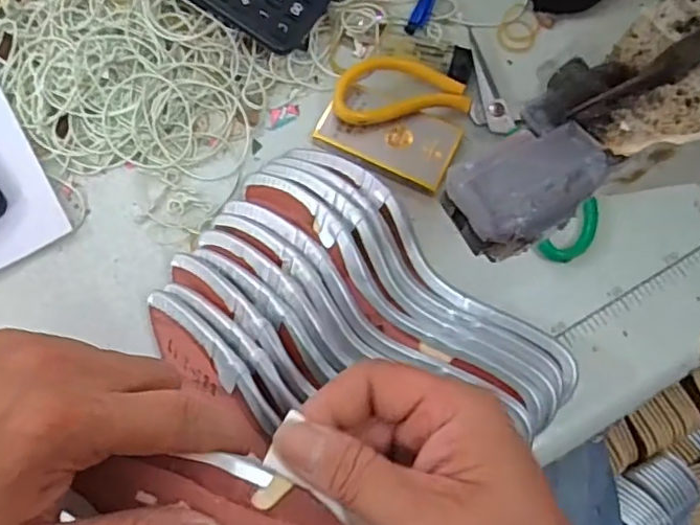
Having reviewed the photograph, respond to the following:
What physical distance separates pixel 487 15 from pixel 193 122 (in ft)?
0.814

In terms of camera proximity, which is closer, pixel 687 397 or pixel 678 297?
pixel 678 297

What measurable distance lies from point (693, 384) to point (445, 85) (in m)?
0.764

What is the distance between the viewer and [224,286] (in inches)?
14.73

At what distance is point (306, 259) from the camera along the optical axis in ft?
1.228

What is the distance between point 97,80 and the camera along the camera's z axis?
1.466 feet

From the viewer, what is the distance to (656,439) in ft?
3.180

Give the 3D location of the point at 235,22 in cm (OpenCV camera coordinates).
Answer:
(-8.4, -17.7, 44.9)

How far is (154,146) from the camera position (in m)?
0.449

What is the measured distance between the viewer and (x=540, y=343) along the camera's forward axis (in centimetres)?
40.0

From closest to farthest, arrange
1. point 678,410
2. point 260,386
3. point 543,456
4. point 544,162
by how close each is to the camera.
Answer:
1. point 544,162
2. point 260,386
3. point 543,456
4. point 678,410

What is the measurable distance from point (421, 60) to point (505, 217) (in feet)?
0.844

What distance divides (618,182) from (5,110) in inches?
16.53

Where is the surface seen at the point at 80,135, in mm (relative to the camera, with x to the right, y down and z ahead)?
(-200, -94, 447)

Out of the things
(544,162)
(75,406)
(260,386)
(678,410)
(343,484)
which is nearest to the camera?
(75,406)

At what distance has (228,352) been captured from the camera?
1.148 ft

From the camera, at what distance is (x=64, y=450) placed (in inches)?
7.97

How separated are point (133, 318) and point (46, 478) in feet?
0.760

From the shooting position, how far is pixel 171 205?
440 millimetres

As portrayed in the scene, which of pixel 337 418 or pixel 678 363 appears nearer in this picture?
pixel 337 418

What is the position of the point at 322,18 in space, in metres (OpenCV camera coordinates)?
(-0.022, -0.193, 0.483)

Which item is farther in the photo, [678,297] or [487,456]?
[678,297]

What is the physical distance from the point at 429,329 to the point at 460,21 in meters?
0.261
